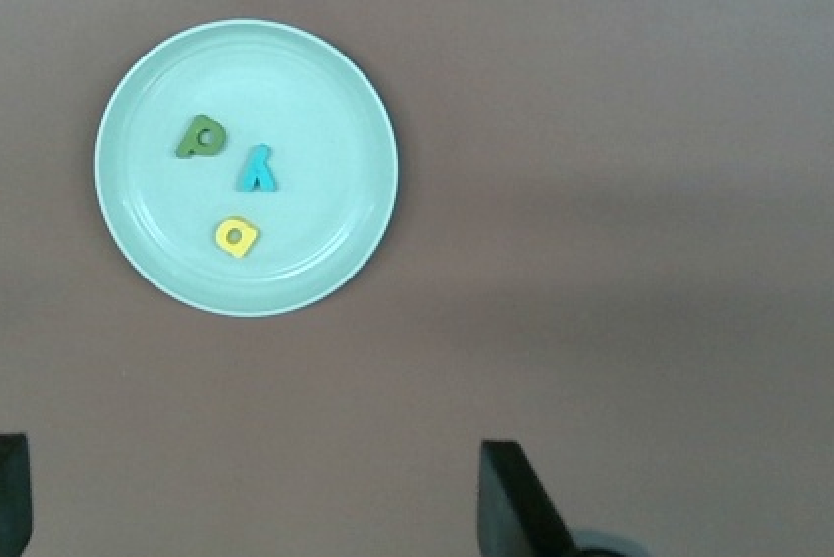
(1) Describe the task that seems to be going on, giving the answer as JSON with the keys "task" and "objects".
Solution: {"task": "picking up letter-shaped pieces from a plate or placing them on it", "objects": ["green letter piece", "blue letter piece", "yellow letter piece", "plate"]}
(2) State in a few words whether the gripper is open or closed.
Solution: Open, with jaws apart.
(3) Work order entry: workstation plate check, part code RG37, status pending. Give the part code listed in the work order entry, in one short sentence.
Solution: The part code listed is RG37.
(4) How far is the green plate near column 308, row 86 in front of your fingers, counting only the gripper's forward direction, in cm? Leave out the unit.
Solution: 35.4
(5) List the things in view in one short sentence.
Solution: A round pale turquoise plate holding green, blue and yellow letter-shaped pieces sits on a brown surface, with dark gripper jaws at the bottom edge.
